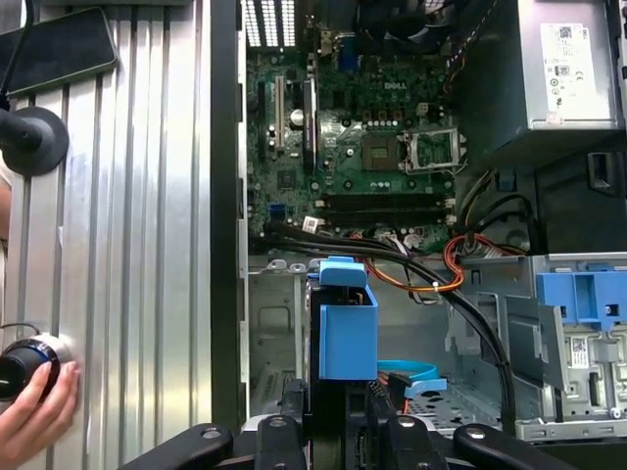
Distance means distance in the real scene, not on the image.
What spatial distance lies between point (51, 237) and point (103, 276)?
77 millimetres

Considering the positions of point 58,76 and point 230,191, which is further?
point 58,76

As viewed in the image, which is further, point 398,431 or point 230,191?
point 230,191

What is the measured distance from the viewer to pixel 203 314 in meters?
0.443

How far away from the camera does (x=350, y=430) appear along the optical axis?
0.437 feet

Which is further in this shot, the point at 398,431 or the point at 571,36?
the point at 571,36

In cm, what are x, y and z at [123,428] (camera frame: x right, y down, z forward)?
(-21.5, 21.4, 43.5)

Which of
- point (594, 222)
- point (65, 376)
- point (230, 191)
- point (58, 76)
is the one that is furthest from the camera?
point (58, 76)

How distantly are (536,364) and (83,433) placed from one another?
1.540 ft

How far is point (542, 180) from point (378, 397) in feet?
1.405

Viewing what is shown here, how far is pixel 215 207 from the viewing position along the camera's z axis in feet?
0.940

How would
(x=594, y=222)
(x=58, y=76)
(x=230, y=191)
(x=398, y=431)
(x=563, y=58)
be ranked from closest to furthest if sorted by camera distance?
(x=398, y=431)
(x=230, y=191)
(x=563, y=58)
(x=594, y=222)
(x=58, y=76)

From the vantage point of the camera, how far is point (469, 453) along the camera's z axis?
101 millimetres

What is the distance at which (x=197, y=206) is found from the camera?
45.6 centimetres

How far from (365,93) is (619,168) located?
0.267 m

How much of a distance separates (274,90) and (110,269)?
0.931 ft

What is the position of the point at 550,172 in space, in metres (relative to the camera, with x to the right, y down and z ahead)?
(0.274, -0.077, 0.445)

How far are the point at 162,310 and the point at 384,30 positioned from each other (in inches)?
15.13

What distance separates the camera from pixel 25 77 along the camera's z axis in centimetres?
45.7

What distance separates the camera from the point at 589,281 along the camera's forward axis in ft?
0.978

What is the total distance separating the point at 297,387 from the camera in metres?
0.144

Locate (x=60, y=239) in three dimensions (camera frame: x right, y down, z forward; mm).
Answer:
(-298, 0, 451)

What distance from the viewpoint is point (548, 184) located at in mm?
448
